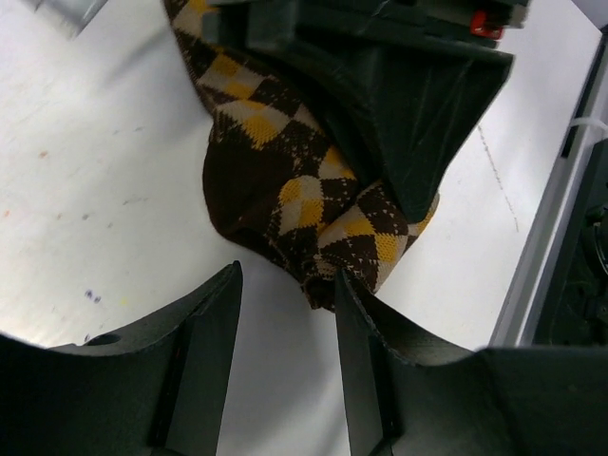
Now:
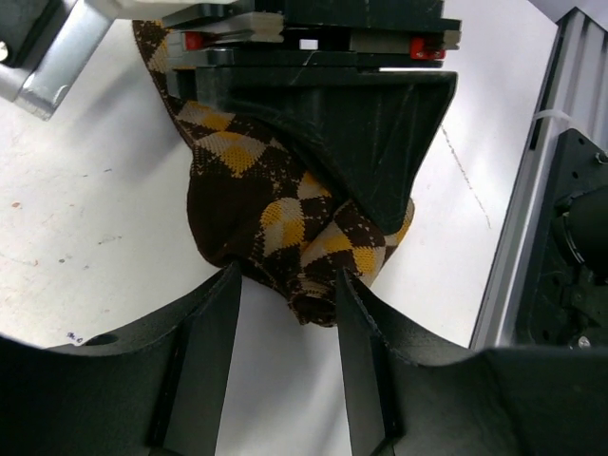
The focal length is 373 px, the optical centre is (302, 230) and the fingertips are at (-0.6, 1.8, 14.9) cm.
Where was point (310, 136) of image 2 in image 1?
[363, 99]
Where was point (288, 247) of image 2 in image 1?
[304, 227]
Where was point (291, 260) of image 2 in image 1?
[306, 241]
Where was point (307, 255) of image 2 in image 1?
[325, 236]
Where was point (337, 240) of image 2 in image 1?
[359, 223]
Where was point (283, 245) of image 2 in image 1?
[300, 225]
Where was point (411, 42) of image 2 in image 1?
[474, 14]
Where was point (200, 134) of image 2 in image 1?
[223, 100]
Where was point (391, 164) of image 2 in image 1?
[428, 148]
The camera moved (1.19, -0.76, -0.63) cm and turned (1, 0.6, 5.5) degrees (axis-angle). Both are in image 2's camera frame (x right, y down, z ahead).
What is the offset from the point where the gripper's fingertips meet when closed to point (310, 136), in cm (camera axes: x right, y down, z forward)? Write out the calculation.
In image 1: (363, 99)
Lens distortion: small
Corrected for the turn = (363, 99) rotated by (-1, -0.6, -5.5) degrees = (346, 101)
Disparity in x = 346 − 310 = 36 px
Pixels from centre = 346 − 302 = 44 px
Depth = (focal length × move right − pixels from centre × move ahead) / disparity = (373 × 1.19 − 44 × (-0.63)) / 36 = (443.87 − (-27.72)) / 36 = 471.59 / 36 = 13.1 cm
Right of the camera = (x − centre x) × depth / focal length = (310 − 302) × 13.1 / 373 = 0.3 cm
Down from the camera = (y − centre y) × depth / focal length = (136 − 230) × 13.1 / 373 = -3.3 cm
Offset = (right, down, depth) − fingertips = (0.3, -3.3, 13.1) − (-0.6, 1.8, 14.9) = (0.9, -5.1, -1.8) cm
Is that point where the fingertips would close? no
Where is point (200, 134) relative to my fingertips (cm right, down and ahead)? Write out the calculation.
In image 1: (223, 100)
Lens distortion: small
Corrected for the turn = (223, 100) rotated by (-1, -0.6, -5.5) degrees = (208, 115)
Disparity in y = 115 − 134 = -19 px
Pixels from centre = 115 − 230 = -115 px
Depth = (focal length × move down − pixels from centre × move ahead) / disparity = (373 × (-0.76) − (-115) × (-0.63)) / (-19) = (-283.48 − 72.45) / (-19) = -355.93 / (-19) = 18.7 cm
Right of the camera = (x − centre x) × depth / focal length = (200 − 302) × 18.7 / 373 = -5.1 cm
Down from the camera = (y − centre y) × depth / focal length = (134 − 230) × 18.7 / 373 = -4.8 cm
Offset = (right, down, depth) − fingertips = (-5.1, -4.8, 18.7) − (-0.6, 1.8, 14.9) = (-4.5, -6.6, 3.8) cm
Is that point where the fingertips would close? no
